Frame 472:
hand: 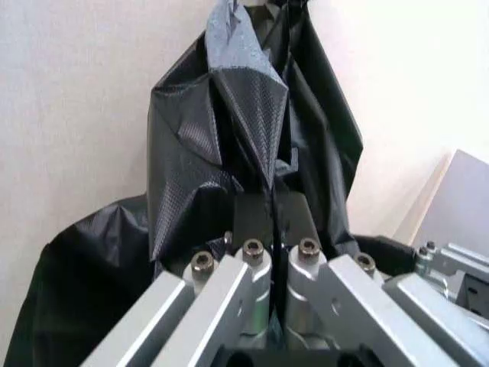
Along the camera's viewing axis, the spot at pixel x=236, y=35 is 5.0 inches out.
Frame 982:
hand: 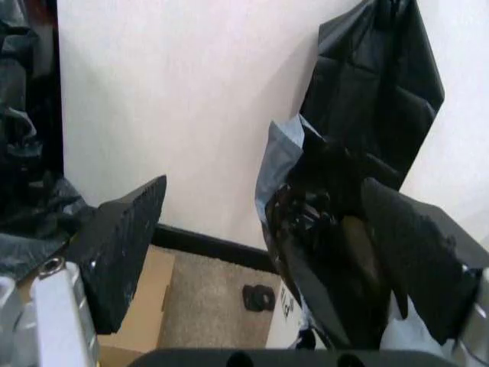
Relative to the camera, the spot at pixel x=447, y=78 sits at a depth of 20.3 inches.
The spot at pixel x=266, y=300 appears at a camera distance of 24.7 inches.
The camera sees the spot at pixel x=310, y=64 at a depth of 19.5 inches.
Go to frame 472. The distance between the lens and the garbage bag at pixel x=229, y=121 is 4.7 inches.
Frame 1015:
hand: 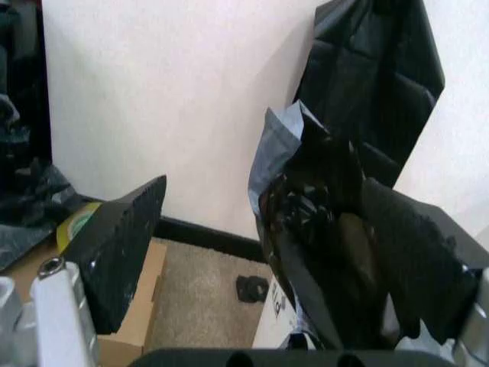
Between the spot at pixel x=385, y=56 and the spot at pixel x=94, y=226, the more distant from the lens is the spot at pixel x=385, y=56.
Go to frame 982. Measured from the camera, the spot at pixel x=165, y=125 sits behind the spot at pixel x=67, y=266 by 17.8 inches.
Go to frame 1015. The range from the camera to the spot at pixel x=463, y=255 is 2.9 inches.
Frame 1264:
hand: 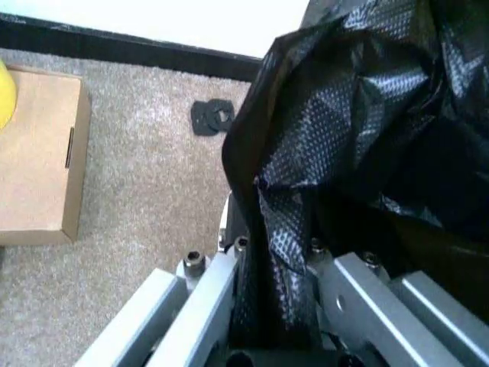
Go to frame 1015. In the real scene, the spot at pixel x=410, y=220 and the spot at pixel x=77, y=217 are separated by 21.1 inches, point to point.
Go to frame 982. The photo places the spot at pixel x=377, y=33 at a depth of 17.5 inches.
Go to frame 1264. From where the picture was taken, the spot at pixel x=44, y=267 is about 13.8 inches away.
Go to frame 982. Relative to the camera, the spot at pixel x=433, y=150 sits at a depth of 22.5 inches.
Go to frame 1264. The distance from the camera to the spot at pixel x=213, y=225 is 17.4 inches.
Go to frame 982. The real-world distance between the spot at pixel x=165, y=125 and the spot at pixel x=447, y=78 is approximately 23.5 inches.
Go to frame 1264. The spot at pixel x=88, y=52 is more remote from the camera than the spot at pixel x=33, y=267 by 3.2 inches.
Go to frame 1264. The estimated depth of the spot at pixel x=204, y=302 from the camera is 2.8 inches.
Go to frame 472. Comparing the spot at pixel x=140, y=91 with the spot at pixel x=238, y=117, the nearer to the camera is the spot at pixel x=238, y=117.
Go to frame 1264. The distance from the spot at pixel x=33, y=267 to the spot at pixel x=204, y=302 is 15.8 inches.
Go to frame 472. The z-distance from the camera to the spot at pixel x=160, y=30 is 9.9 inches.
